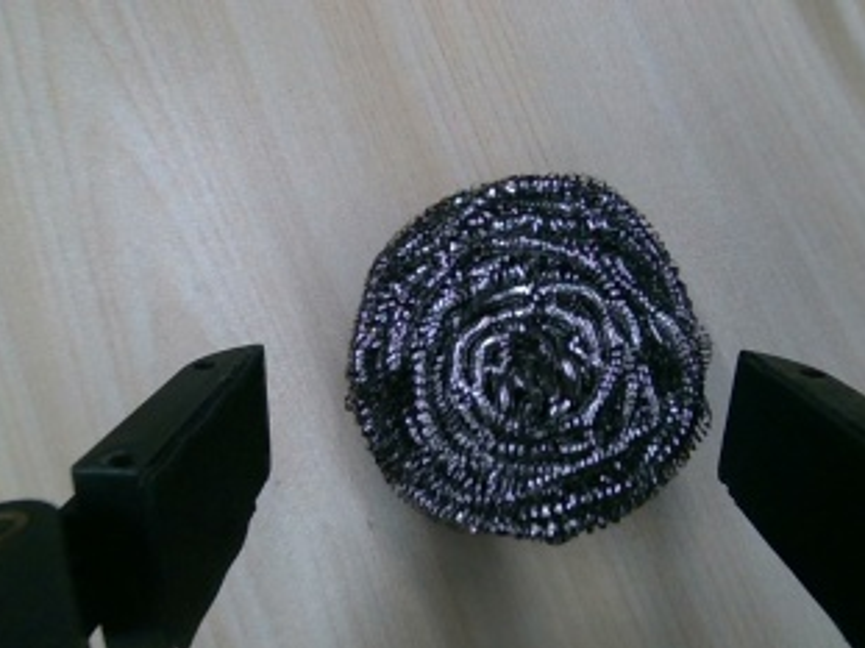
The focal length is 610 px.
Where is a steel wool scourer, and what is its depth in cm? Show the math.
Location: (529, 354)
Edges: (451, 195), (596, 527)
Size in pixels = sqrt((596 - 451)^2 + (527 - 195)^2) = 362 px
Real size ≈ 5.5 cm
Distance = focal length * real size / size in pixels = 610 * 5.5 / 362 = 9.3 cm
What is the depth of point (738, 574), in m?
0.122
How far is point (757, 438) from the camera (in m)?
0.086
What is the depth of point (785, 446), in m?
0.080
